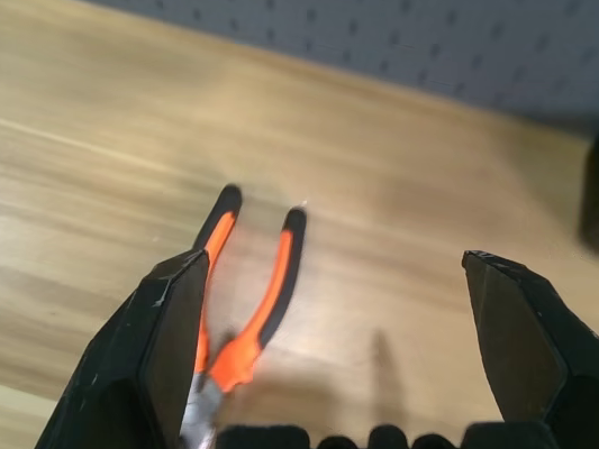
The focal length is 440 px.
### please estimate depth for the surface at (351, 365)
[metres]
0.232 m.

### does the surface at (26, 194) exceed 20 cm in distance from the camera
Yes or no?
Yes.

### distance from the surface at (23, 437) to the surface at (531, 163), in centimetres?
32.1 cm.

